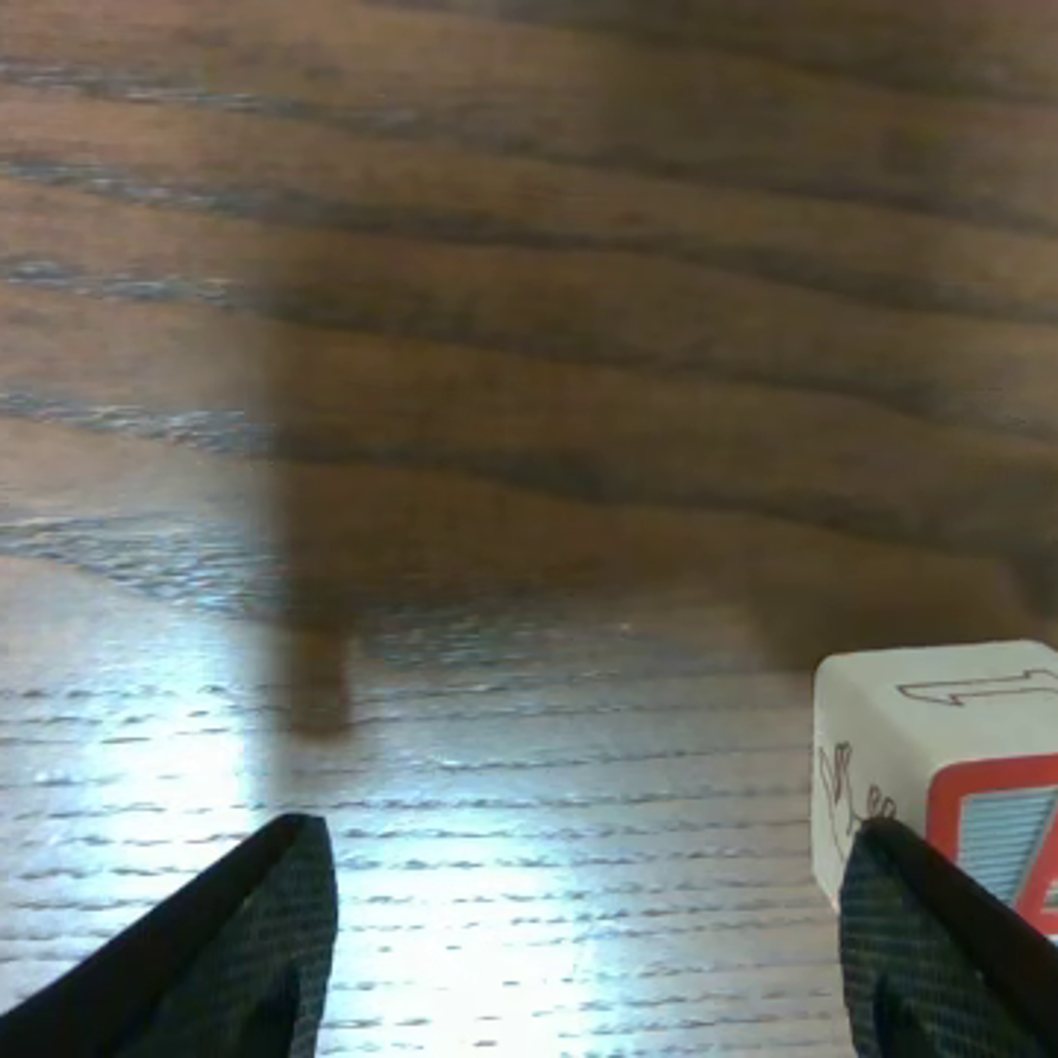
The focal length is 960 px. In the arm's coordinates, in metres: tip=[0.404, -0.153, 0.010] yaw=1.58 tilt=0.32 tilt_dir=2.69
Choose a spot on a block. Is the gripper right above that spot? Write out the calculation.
Block: at (980, 745)
Spot straight below the gripper: (548, 782)
Gap right in the image ≈ 0.038 m
Gap up in the image ≈ 0.014 m
Image right, in the arm's axes = (cos(yaw), sin(yaw)) = (cos(1.58), sin(1.58)) = (-0.009, 1.000)
Image up, in the arm's axes = (-sin(yaw), cos(yaw)) = (-1.000, -0.009)
Move = gap right × image right + gap up × image up = 0.038 × (-0.009, 1.000) + 0.014 × (-1.000, -0.009) = (-0.014, 0.038) m
Goal = tip + move = (0.404, -0.153) + (-0.014, 0.038) = (0.390, -0.115) m
Distance to move = √((-0.014)² + 0.038²) = 0.040 m
Lined up (within 0.02 m)? 0.040 ≥ 0.02, so no
